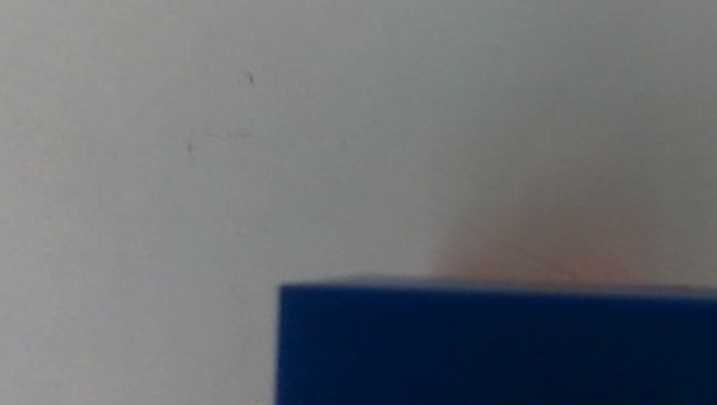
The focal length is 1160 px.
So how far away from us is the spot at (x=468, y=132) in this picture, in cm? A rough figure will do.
About 25 cm from the camera.
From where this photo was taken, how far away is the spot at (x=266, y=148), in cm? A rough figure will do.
Its depth is about 25 cm.
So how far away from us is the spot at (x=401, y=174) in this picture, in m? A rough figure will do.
0.25 m, roughly.
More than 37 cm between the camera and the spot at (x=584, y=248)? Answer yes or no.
no
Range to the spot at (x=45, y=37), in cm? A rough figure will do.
The depth is 25 cm.
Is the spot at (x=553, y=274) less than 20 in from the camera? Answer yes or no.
yes
